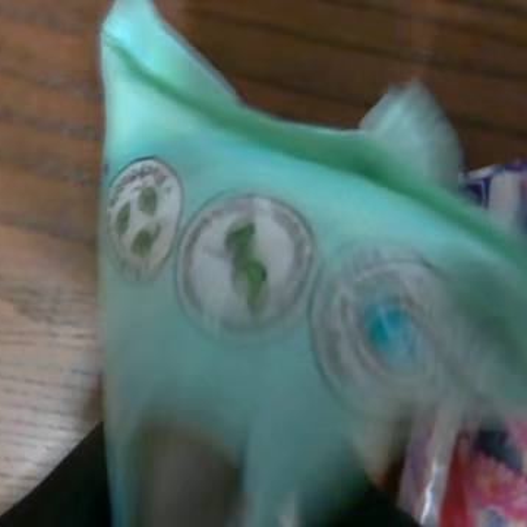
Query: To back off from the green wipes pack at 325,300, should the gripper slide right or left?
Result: left
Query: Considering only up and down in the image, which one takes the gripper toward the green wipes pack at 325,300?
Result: up
